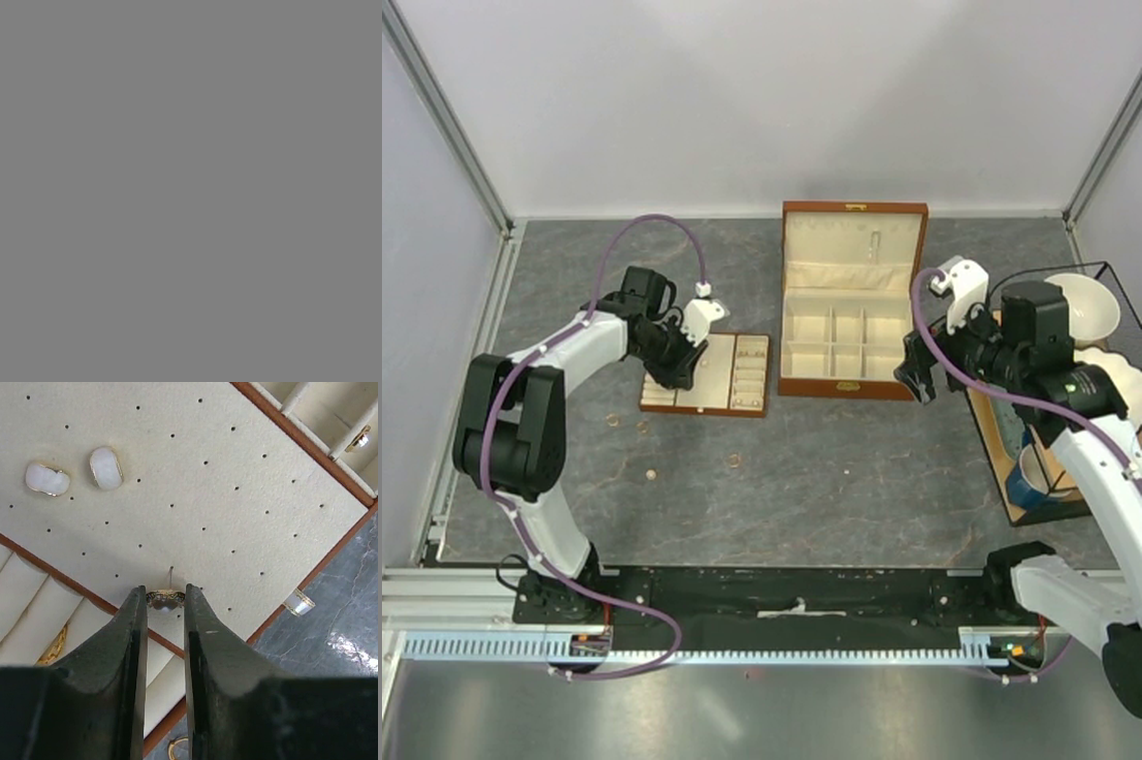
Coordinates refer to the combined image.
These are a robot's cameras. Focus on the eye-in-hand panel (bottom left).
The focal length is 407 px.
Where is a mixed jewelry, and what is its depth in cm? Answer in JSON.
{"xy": [105, 468], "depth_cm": 13.2}
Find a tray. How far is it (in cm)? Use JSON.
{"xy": [146, 451], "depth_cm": 13.6}
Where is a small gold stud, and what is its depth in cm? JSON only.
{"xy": [165, 600], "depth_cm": 14.9}
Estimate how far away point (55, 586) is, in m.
0.149
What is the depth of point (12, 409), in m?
0.128
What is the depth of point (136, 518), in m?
0.143
